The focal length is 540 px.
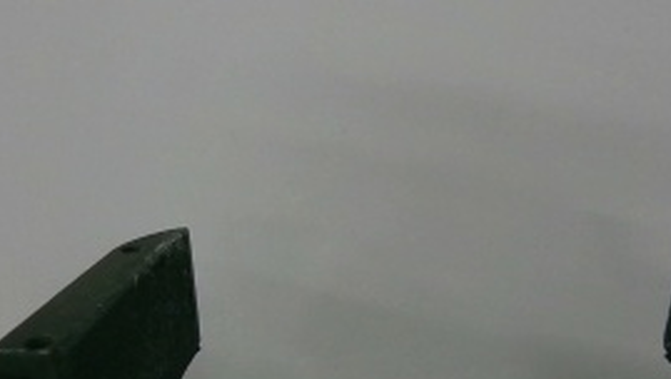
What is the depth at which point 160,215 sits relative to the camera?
0.14 meters

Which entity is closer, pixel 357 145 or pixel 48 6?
pixel 357 145

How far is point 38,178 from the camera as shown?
15.5 centimetres

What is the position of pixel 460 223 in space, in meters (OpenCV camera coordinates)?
(0.032, 0.009, 0.134)

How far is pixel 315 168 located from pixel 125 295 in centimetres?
8.0

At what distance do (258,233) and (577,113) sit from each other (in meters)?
0.10

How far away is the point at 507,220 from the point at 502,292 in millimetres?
20

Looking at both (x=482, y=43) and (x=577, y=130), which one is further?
(x=482, y=43)

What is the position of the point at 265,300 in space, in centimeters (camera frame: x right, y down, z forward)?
(-1.6, 2.6, 12.8)

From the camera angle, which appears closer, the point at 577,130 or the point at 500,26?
the point at 577,130

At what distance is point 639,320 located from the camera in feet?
0.38

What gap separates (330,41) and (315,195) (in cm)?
5.8

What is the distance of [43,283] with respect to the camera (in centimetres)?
13.7

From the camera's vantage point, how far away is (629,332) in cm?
11.5

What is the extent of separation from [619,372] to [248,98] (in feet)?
0.40

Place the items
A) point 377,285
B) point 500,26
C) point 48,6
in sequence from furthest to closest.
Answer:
point 48,6 > point 500,26 > point 377,285

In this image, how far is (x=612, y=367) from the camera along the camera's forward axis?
111 millimetres

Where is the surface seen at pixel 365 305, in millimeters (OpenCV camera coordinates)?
(7, 27, 125)

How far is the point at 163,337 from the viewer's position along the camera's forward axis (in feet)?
0.27

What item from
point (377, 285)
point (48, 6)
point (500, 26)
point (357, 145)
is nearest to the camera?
point (377, 285)

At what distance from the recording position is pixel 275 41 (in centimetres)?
17.7

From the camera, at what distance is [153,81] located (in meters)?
0.17

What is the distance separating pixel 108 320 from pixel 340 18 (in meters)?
0.14
